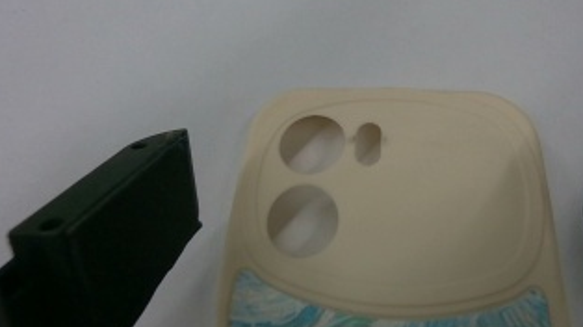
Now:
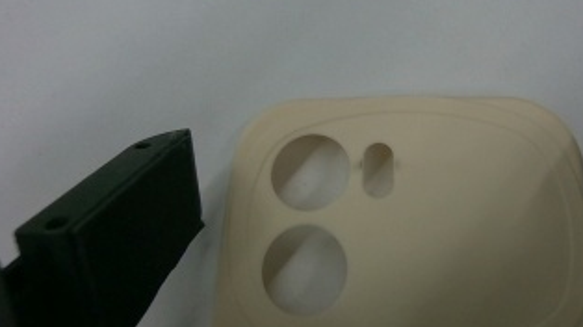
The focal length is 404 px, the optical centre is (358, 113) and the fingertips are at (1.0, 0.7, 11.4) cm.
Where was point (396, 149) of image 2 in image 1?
[385, 128]
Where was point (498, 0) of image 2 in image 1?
[489, 16]
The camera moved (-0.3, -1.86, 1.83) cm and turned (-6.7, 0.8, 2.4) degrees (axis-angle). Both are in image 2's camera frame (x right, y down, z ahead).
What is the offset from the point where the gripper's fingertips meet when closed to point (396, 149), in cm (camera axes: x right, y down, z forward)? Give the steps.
Same point in image 1: (385, 128)
Lens distortion: small
Corrected for the turn = (385, 128) rotated by (6.7, -0.8, -2.4) degrees = (379, 80)
Shift in y = 80 − 149 = -69 px
Pixels from centre = 80 − 113 = -33 px
Depth = (focal length × move down − pixels from centre × move ahead) ÷ shift = (404 × (-1.86) − (-33) × 1.83) ÷ (-69) = (-751.44 − (-60.39)) ÷ (-69) = -691.05 ÷ (-69) = 10.0 cm
Right of the camera = (x − centre x) × depth ÷ focal length = (396 − 358) × 10.0 ÷ 404 = 0.9 cm
Down from the camera = (y − centre y) × depth ÷ focal length = (149 − 113) × 10.0 ÷ 404 = 0.9 cm
Offset = (right, down, depth) − fingertips = (0.9, 0.9, 10.0) − (1.0, 0.7, 11.4) = (-0.1, 0.2, -1.4) cm
Would the fingertips close on that exact spot? yes
